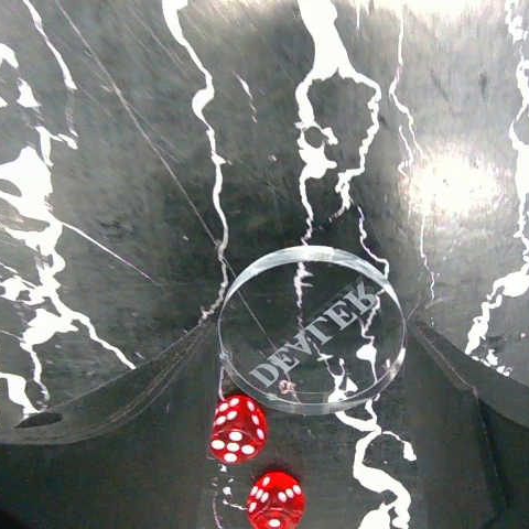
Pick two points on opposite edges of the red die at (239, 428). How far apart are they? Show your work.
True size: about 2.4 cm
Edge pixels: (239, 395), (239, 462)
Size in pixels = 462 - 395 = 67 px
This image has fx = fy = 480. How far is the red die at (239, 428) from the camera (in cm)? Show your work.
Distance = focal length * true size / size in pixels = 480 * 2.4 / 67 = 17.2 cm
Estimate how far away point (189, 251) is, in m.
0.155
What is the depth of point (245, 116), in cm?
13.8
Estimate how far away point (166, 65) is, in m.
0.131
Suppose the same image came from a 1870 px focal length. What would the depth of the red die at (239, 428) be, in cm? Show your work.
Distance = focal length * true size / size in pixels = 1870 * 2.4 / 67 = 67.0 cm
